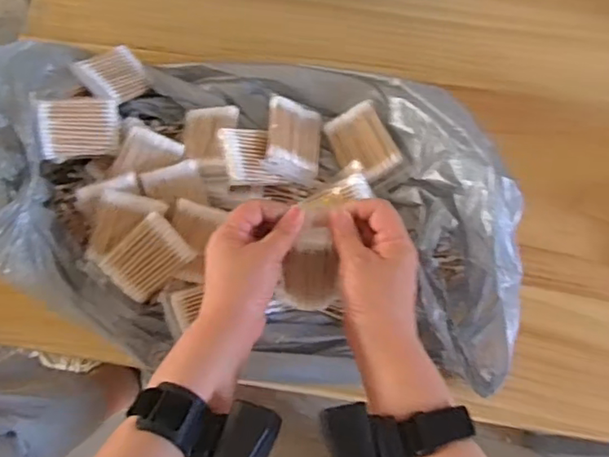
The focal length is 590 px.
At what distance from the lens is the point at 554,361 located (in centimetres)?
63.4

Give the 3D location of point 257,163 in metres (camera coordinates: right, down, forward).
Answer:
(-0.045, -0.062, 0.557)

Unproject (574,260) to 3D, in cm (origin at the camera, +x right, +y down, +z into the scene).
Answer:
(29.1, 3.5, 64.0)

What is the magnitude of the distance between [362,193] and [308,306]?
0.12 meters

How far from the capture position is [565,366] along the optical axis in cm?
63.0

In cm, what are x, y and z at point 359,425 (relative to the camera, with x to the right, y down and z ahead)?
(3.7, 13.5, 40.2)

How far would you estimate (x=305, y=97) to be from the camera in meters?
0.61

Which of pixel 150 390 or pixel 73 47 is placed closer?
pixel 150 390

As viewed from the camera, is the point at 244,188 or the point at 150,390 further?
the point at 244,188

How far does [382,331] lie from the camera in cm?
43.7

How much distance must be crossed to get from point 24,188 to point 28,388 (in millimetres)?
397

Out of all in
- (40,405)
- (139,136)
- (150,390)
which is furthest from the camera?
(40,405)

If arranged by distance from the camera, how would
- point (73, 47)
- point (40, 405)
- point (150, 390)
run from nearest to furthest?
point (150, 390), point (73, 47), point (40, 405)

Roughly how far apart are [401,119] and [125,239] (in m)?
0.29

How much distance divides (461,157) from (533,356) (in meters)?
0.25

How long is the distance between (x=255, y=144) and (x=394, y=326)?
22.9 cm

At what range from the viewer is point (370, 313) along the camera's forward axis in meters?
0.44

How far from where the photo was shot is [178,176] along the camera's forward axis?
555 millimetres

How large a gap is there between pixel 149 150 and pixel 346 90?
206 millimetres

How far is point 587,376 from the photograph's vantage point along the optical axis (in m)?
0.62

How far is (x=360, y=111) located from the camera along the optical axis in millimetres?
589

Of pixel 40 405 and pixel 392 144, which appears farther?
pixel 40 405

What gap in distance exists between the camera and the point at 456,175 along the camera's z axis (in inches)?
21.64
